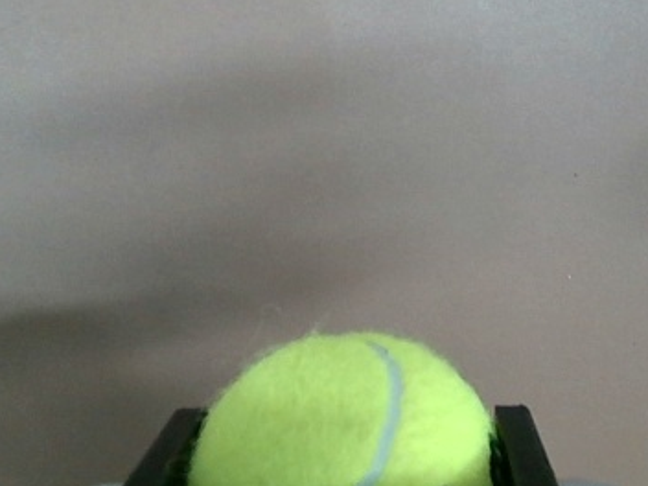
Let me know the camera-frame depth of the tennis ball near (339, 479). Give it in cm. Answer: around 12.0 cm
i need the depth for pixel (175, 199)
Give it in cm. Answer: around 41.9 cm
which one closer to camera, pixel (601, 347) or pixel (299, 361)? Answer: pixel (299, 361)
